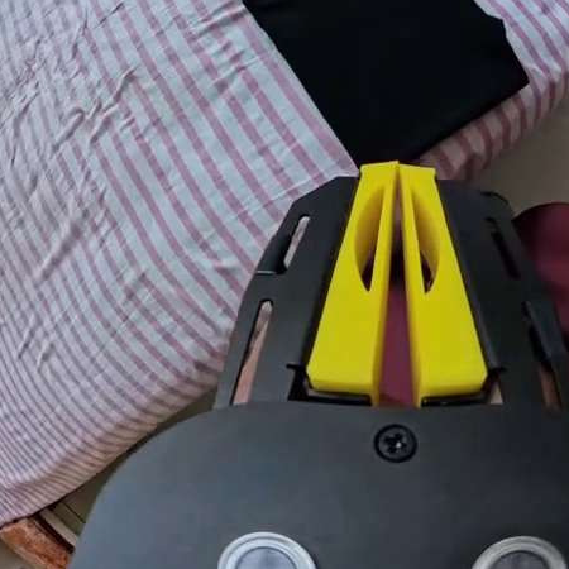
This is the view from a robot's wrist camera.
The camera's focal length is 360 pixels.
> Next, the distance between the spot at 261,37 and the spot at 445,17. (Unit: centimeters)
27.5 centimeters
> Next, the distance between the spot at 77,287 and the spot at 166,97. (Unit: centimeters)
35.2 centimeters
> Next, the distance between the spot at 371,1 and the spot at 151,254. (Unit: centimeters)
49.8 centimeters
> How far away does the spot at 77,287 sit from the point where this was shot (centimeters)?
59.3 centimeters
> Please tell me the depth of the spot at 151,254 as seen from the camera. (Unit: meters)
0.550 meters
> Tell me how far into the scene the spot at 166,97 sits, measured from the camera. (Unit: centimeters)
48.8 centimeters
